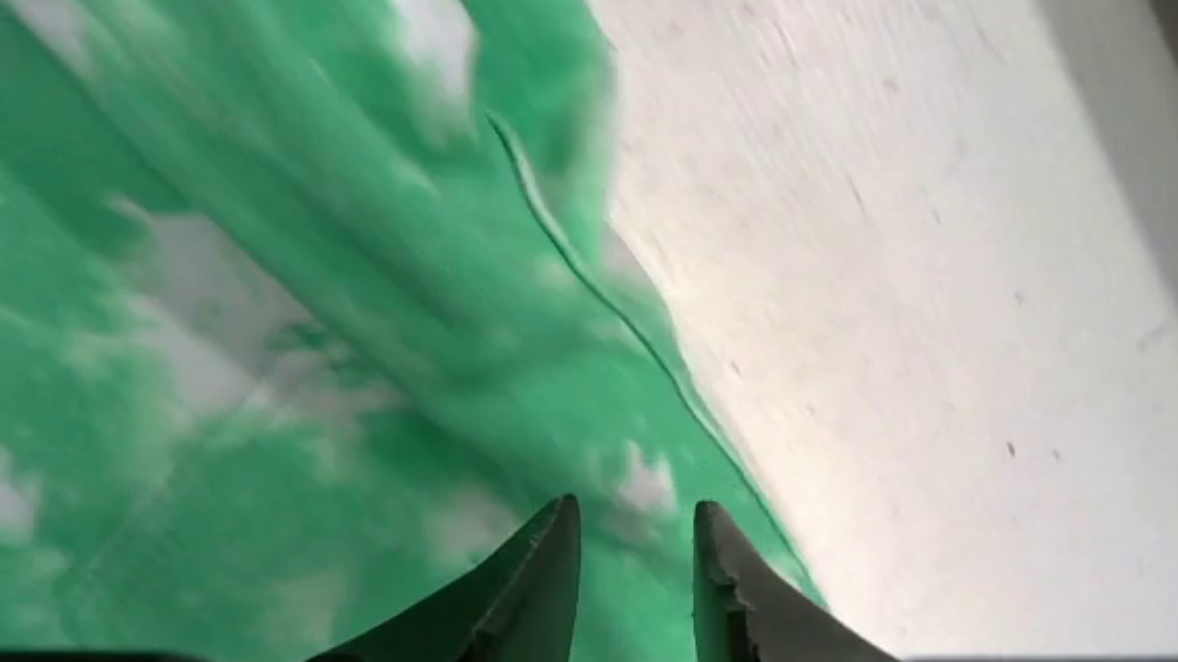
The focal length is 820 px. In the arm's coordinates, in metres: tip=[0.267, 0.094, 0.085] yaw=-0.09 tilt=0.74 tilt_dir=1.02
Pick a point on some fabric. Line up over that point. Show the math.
Fabric: at (322, 324)
Going straight down, the gripper lands at: (579, 467)
Error right in the picture ≈ -0.051 m
Error up in the picture ≈ 0.032 m
Picture right, in the arm's axes = (cos(yaw), sin(yaw)) = (cos(-0.09), sin(-0.09)) = (0.996, -0.090)
Picture up, in the arm's axes = (-sin(yaw), cos(yaw)) = (0.090, 0.996)
Move = error right × picture right + error up × picture up = -0.051 × (0.996, -0.090) + 0.032 × (0.090, 0.996) = (-0.048, 0.036) m
Target = tip + move = (0.267, 0.094) + (-0.048, 0.036) = (0.219, 0.130) m
Length of the move = √((-0.048)² + 0.036²) = 0.060 m
Lined up to begin with (within 0.02 m)? 0.060 ≥ 0.02, so no
